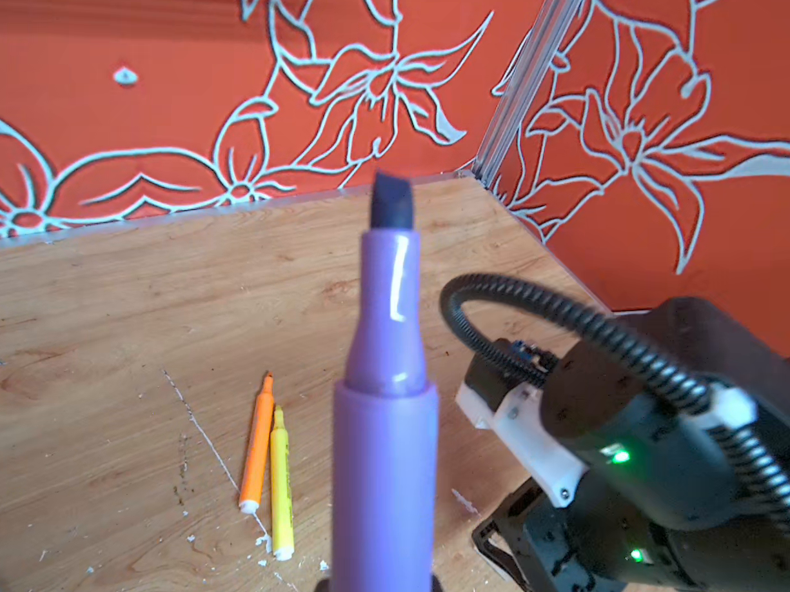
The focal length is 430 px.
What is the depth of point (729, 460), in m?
0.13
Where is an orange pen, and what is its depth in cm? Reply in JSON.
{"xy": [261, 425], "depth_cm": 37.4}
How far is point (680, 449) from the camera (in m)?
0.14
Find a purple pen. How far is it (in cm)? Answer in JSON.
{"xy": [385, 402], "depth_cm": 5.5}
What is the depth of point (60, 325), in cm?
39.5
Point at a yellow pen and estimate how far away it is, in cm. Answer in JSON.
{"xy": [282, 498], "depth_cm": 34.2}
